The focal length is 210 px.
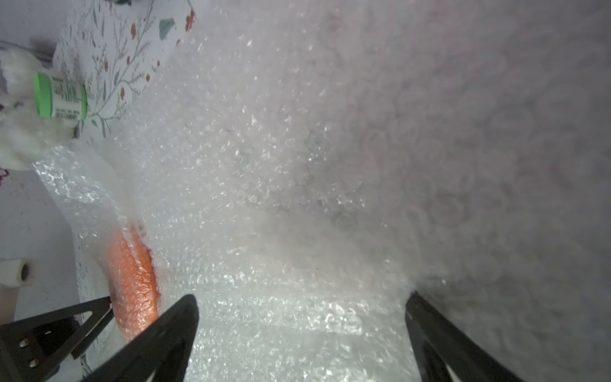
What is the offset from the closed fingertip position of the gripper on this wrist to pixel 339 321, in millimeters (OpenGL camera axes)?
(20, -19, -25)

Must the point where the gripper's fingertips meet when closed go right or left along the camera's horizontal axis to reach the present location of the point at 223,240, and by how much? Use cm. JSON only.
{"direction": "left", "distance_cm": 6.6}

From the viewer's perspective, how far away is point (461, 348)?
2.58 inches

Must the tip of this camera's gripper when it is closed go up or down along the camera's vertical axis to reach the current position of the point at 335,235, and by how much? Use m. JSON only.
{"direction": "up", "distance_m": 0.026}

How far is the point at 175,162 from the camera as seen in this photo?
0.693 feet

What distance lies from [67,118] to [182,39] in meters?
0.359

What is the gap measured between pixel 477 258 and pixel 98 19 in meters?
0.507

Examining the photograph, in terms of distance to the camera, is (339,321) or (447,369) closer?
(447,369)

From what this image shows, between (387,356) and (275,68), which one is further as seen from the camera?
(275,68)

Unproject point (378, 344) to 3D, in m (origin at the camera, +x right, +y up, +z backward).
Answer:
(0.039, -0.074, -0.108)

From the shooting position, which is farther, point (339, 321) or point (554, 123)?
point (339, 321)

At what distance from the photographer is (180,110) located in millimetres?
200

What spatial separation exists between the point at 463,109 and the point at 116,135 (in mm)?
396

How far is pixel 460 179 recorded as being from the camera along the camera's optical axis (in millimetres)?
85

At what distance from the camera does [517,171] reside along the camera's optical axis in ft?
0.248

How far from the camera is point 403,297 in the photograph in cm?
10.0

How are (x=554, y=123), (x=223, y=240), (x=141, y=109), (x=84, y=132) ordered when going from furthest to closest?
(x=84, y=132)
(x=141, y=109)
(x=223, y=240)
(x=554, y=123)

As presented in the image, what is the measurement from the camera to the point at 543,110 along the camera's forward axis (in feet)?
0.234

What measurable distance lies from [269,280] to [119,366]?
9.5cm

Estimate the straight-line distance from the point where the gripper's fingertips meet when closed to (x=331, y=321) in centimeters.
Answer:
3.8

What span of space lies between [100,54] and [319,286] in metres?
0.446

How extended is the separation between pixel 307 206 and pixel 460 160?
76 millimetres

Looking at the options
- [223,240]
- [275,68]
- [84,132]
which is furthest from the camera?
[84,132]

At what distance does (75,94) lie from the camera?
366 mm

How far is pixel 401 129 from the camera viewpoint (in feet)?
0.314

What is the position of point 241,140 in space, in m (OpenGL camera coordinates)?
(-0.044, 0.032, -0.155)

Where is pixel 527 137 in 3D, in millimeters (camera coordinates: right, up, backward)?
(78, 16, -74)
